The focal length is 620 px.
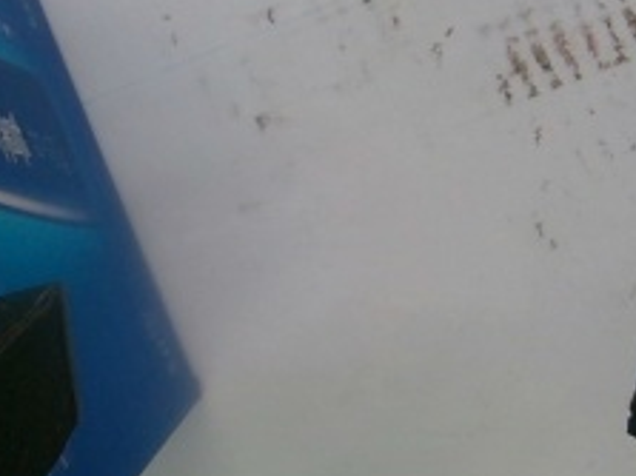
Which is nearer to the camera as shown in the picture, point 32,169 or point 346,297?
point 32,169

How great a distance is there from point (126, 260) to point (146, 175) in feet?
0.167

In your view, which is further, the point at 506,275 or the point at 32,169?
the point at 506,275

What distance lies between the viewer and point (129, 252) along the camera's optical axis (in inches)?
11.28

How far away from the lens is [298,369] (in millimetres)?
308

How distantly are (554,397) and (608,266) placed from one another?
0.070m

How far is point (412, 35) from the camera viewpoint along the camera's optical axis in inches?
11.90

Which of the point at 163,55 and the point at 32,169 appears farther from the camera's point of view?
the point at 163,55

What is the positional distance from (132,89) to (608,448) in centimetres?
29.6

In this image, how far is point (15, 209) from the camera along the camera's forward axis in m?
0.191

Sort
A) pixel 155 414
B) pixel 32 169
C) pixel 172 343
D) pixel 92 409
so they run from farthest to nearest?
1. pixel 172 343
2. pixel 155 414
3. pixel 32 169
4. pixel 92 409

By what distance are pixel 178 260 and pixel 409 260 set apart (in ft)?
0.375

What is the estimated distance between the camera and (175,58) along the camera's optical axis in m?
0.303

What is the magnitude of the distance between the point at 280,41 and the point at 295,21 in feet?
0.038

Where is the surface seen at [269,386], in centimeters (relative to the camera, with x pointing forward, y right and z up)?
(30.9, -2.5, -7.5)

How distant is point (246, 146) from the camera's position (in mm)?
304

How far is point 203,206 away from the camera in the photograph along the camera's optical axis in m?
0.306

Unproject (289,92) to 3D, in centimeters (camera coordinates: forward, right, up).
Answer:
(30.4, -1.4, 7.0)

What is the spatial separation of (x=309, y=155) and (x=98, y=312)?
13.0 centimetres

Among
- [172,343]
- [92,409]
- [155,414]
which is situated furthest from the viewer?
[172,343]

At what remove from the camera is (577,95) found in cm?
30.3

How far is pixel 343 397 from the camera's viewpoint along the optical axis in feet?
1.013

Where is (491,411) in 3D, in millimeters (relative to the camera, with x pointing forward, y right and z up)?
(309, 86, -87)
